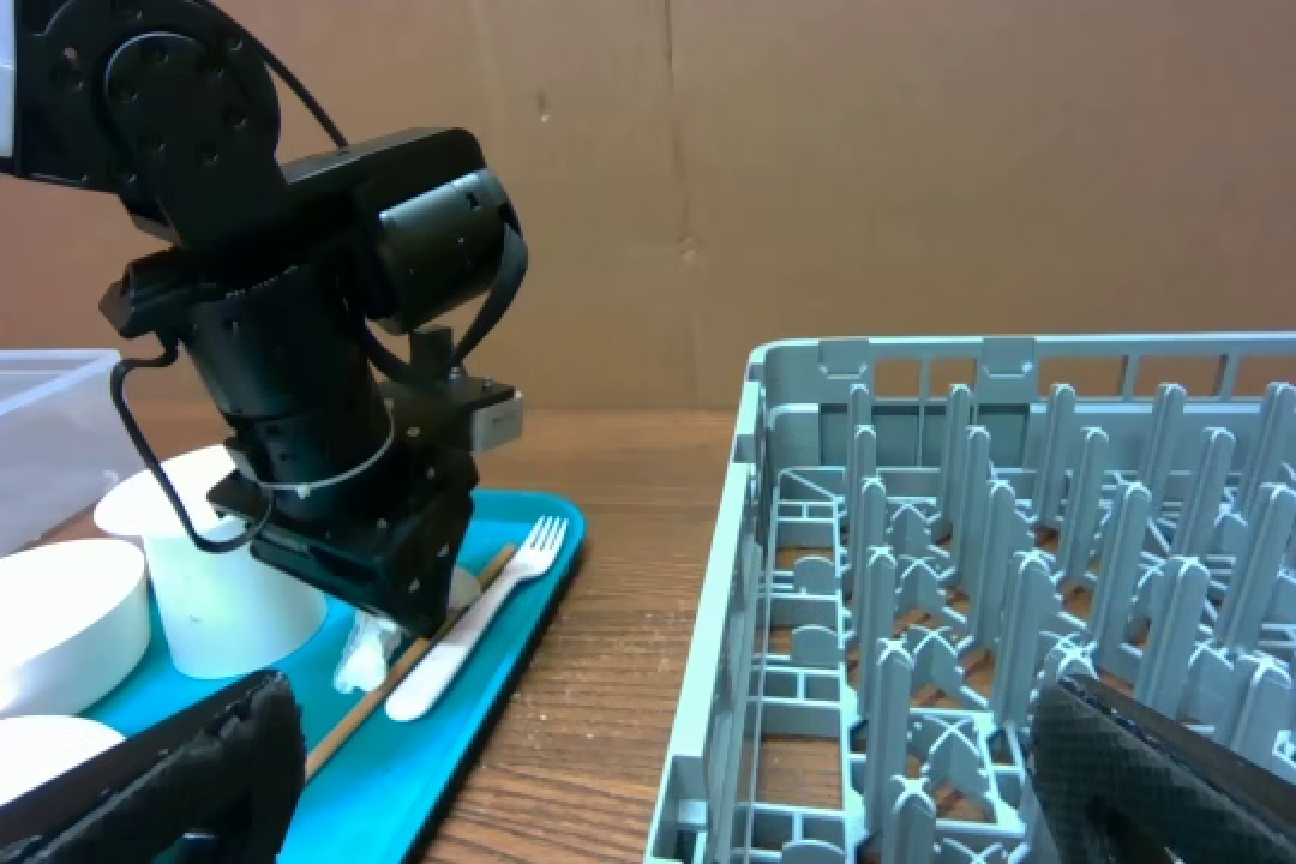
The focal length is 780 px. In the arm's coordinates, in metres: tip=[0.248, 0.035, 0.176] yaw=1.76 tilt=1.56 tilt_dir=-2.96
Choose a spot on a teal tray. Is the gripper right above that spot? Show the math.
Teal tray: at (378, 793)
Where the gripper would land: below the picture
Error right in the picture ≈ -0.129 m
Error up in the picture ≈ 0.148 m
Picture right, in the arm's axes = (cos(yaw), sin(yaw)) = (cos(1.76), sin(1.76)) = (-0.188, 0.982)
Picture up, in the arm's axes = (-sin(yaw), cos(yaw)) = (-0.982, -0.188)
Move = error right × picture right + error up × picture up = -0.129 × (-0.188, 0.982) + 0.148 × (-0.982, -0.188) = (-0.121, -0.155) m
Goal = tip + move = (0.248, 0.035) + (-0.121, -0.155) = (0.127, -0.120) m
Distance to move = √((-0.121)² + (-0.155)²) = 0.197 m
Lined up (within 0.02 m)? 0.197 ≥ 0.02, so no
